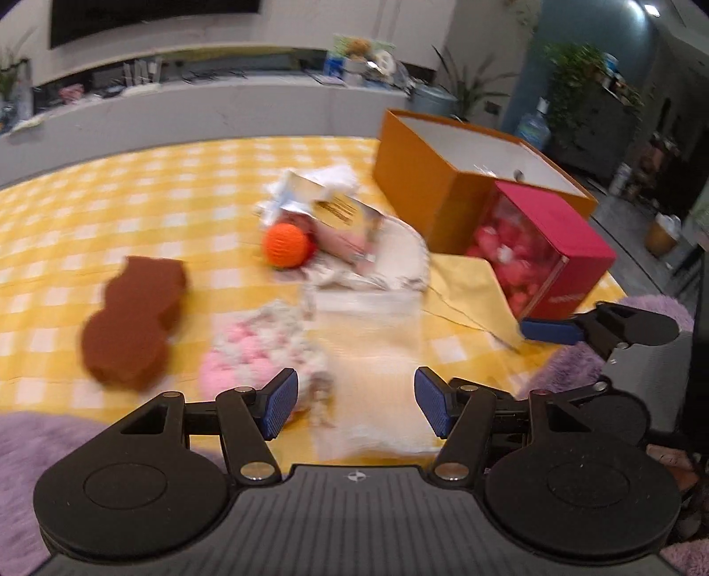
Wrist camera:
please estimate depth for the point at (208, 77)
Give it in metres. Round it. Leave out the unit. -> 1.36
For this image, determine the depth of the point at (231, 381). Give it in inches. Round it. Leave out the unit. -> 8
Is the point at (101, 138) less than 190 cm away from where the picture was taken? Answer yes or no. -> Yes.
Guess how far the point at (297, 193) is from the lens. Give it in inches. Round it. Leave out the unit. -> 13
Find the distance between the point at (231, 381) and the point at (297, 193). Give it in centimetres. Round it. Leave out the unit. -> 20
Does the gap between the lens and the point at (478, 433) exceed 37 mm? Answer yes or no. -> Yes.
